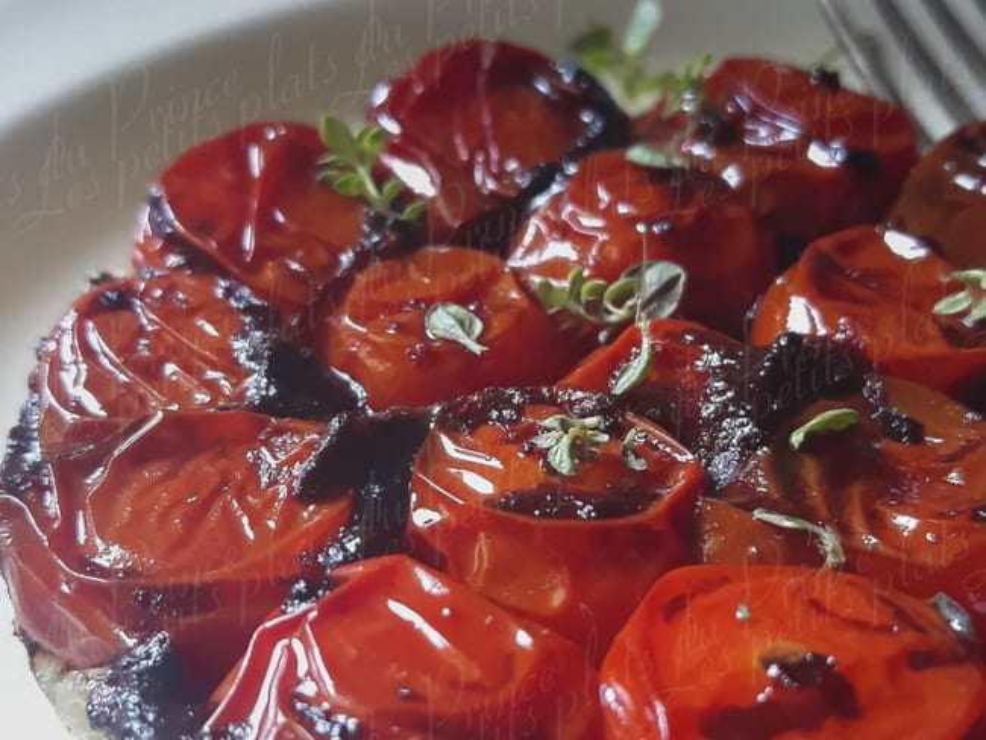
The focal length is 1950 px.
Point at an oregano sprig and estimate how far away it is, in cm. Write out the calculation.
Position in the image: (360, 167)
Opposite edges: (319, 120), (408, 220)
Apparent span = √((408 − 319)² + (220 − 120)²) = 134 px
True span ≈ 1.6 cm
Distance from the camera = focal length × true span ÷ apparent span = 1950 × 1.6 ÷ 134 = 23.3 cm
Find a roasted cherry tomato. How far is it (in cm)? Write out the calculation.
Position in the image: (554, 507)
Opposite edges: (414, 467), (684, 540)
Apparent span = √((684 − 414)² + (540 − 467)²) = 280 px
True span ≈ 2.8 cm
Distance from the camera = focal length × true span ÷ apparent span = 1950 × 2.8 ÷ 280 = 19.5 cm
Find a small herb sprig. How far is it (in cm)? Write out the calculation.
Position in the image: (618, 294)
Opposite edges: (542, 301), (683, 288)
Apparent span = √((683 − 542)² + (301 − 288)²) = 142 px
True span ≈ 1.6 cm
Distance from the camera = focal length × true span ÷ apparent span = 1950 × 1.6 ÷ 142 = 22.0 cm
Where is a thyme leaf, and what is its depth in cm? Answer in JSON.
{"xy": [807, 526], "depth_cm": 19.4}
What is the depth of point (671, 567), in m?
0.20
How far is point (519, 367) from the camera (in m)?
0.22
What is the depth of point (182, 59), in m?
0.30
